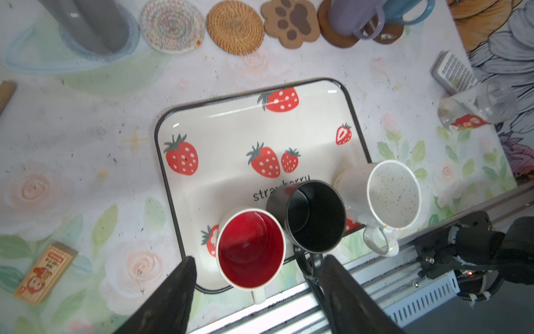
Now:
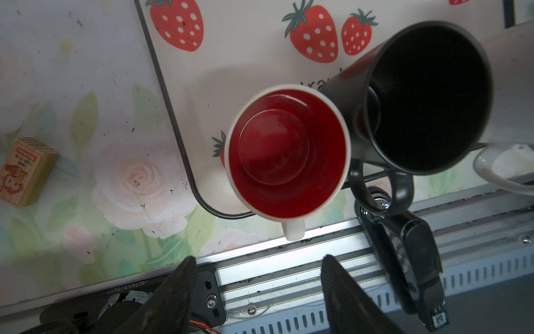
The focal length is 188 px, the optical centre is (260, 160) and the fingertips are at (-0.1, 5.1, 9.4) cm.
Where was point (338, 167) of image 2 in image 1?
[281, 248]
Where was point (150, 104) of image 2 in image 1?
[157, 210]
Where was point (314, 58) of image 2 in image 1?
[267, 175]
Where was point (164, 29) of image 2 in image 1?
[173, 163]
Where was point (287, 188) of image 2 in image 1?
[252, 265]
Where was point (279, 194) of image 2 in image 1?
[247, 269]
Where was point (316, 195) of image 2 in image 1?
[271, 269]
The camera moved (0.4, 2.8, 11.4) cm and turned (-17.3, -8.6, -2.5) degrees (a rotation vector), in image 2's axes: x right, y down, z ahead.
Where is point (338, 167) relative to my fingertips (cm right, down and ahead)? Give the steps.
Same point in image 1: (281, 248)
Lens distortion: small
With the camera's turn undone = (281, 248) rotated by (17.3, 8.6, 2.5) degrees = (305, 188)
Disparity in x = 305 - 338 = -33 px
Pixels from centre = 305 - 260 = 45 px
Depth = (focal length * move right - pixels from centre * move ahead) / disparity = (188 * 0.4 - 45 * 11.4) / (-33) = (75.2 - 513) / (-33) = -437.8 / (-33) = 13.3 cm
Right of the camera = (x - centre x) * depth / focal length = (338 - 260) * 13.3 / 188 = 5.5 cm
Down from the camera = (y - centre y) * depth / focal length = (167 - 160) * 13.3 / 188 = 0.5 cm
From the fingertips = (right, down, depth) - fingertips = (5.5, 0.5, 13.3) - (-0.1, 5.1, 9.4) = (5.6, -4.6, 3.9) cm
Between the fingers? no
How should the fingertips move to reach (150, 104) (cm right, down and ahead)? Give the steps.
Same point in image 1: (157, 210)
Lens distortion: small
With the camera's turn undone = (157, 210) rotated by (17.3, 8.6, 2.5) degrees = (193, 147)
Disparity in x = 193 - 150 = 43 px
Pixels from centre = 193 - 260 = -67 px
Depth = (focal length * move right - pixels from centre * move ahead) / disparity = (188 * 0.4 - (-67) * 11.4) / 43 = (75.2 - (-763.8)) / 43 = 839 / 43 = 19.5 cm
Right of the camera ~ -11.4 cm
Down from the camera ~ -5.5 cm
From the fingertips = (right, down, depth) - fingertips = (-11.4, -5.5, 19.5) - (-0.1, 5.1, 9.4) = (-11.3, -10.6, 10.1) cm
Between the fingers? no
